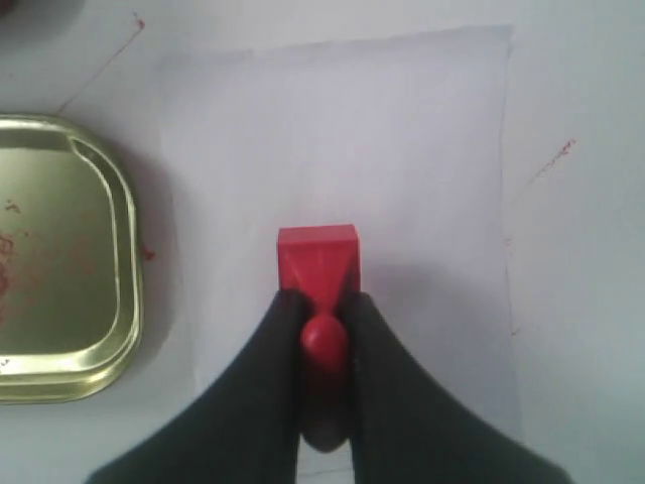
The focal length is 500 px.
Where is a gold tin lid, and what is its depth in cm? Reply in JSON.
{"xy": [71, 261], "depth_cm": 15.2}
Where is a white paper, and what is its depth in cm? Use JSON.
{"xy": [375, 135], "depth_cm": 15.5}
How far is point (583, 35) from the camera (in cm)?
15.5
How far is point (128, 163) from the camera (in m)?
0.15
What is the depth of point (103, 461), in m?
0.17
